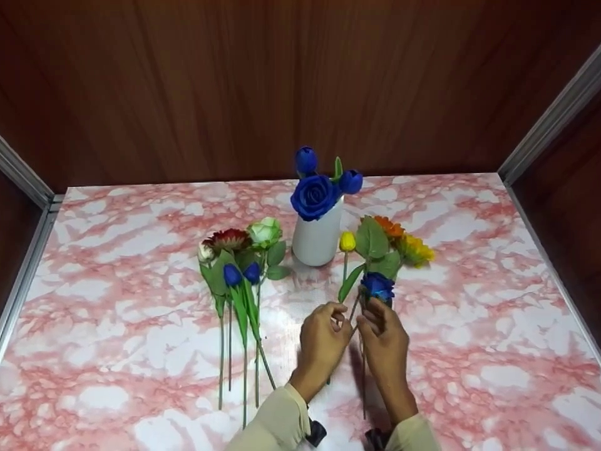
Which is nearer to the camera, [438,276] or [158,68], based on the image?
[158,68]

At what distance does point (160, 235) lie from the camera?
28.95 inches

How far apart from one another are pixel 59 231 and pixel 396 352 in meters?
0.76

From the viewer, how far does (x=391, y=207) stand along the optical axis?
0.81 meters

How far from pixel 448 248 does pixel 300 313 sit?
364mm

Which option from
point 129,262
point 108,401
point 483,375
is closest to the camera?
point 108,401

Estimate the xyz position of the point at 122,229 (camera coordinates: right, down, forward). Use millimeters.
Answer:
(-414, 8, 738)

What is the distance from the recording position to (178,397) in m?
0.56

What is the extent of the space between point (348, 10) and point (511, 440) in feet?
2.44

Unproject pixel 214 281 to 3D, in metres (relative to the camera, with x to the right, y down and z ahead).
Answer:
(-0.176, 0.113, 0.657)

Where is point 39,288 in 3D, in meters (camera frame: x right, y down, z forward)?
(-0.542, 0.131, 0.643)

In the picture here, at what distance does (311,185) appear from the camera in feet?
1.57

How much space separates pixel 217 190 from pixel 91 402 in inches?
19.80

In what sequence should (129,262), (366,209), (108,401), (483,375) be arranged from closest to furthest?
1. (108,401)
2. (483,375)
3. (129,262)
4. (366,209)

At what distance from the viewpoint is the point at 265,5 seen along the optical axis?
511mm

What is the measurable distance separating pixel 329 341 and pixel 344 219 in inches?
13.29

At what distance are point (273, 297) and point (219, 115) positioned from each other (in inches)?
15.43

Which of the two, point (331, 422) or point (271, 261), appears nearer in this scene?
point (331, 422)

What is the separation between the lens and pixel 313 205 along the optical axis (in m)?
0.48

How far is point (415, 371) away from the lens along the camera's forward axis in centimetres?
61.5

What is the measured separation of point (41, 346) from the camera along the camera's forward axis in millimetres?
589

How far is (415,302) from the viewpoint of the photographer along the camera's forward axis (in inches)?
27.00

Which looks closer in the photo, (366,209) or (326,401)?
(326,401)
